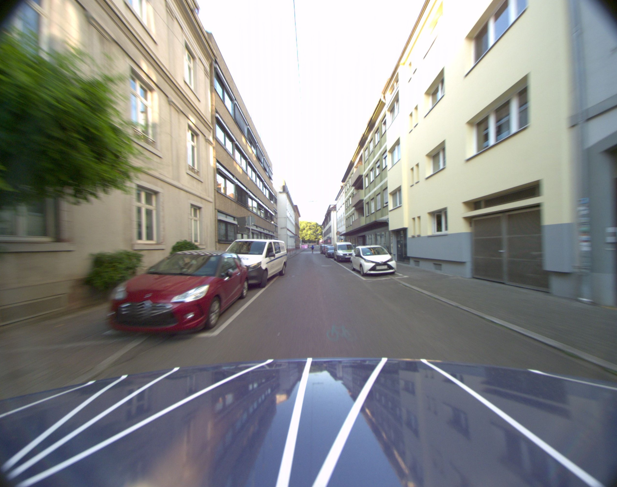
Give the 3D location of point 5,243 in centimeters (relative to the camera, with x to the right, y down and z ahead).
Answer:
(-574, 0, 424)

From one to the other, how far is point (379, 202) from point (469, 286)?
12814 millimetres

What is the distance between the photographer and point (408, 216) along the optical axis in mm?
13186

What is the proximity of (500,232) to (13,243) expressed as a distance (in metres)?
12.2

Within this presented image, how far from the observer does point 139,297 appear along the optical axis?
371 cm

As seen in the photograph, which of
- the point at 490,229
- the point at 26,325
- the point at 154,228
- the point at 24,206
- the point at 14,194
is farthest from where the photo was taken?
the point at 154,228

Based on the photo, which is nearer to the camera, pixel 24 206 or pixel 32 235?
pixel 24 206

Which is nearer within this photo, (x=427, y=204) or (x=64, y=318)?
(x=64, y=318)

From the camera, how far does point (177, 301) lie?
3.72m

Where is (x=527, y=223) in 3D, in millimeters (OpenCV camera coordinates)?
(6182, -556, 6221)

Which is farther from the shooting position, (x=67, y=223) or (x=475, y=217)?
(x=475, y=217)

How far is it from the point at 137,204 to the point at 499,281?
41.8 ft

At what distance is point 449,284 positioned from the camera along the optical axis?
8240 mm

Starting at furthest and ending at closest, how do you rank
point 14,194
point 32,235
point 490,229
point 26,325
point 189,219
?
point 189,219
point 490,229
point 32,235
point 26,325
point 14,194

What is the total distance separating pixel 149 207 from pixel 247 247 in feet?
14.3

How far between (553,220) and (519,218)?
130cm

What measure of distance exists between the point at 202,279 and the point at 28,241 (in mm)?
3745

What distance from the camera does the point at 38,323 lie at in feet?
14.6

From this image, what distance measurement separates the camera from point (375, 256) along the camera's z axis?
1069cm

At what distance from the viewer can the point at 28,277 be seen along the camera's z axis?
436 centimetres

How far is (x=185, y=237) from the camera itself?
31.9 feet

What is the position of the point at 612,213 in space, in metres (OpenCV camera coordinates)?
(6.15, -0.61, 4.45)

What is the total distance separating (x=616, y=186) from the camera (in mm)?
4452
